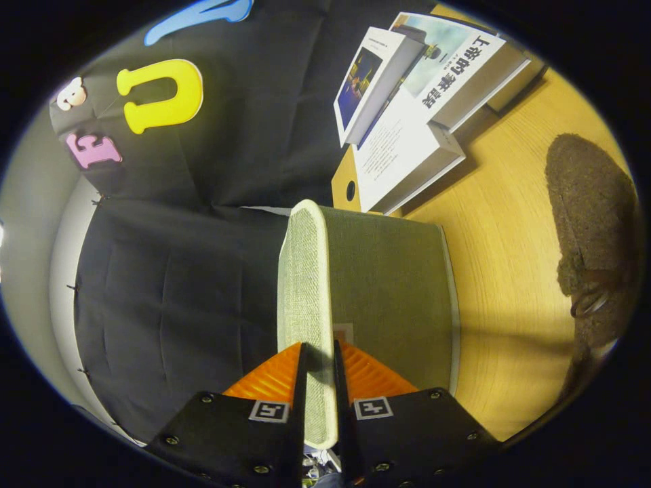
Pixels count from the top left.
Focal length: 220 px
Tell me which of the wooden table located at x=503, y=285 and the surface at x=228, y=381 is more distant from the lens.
The surface at x=228, y=381
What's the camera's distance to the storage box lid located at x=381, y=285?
18.5 cm
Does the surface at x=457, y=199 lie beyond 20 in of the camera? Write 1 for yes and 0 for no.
0
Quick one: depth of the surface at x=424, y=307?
19.3 cm
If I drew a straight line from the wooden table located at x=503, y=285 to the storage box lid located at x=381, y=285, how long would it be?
11.8 cm
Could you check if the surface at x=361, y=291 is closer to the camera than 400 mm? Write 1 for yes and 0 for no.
1
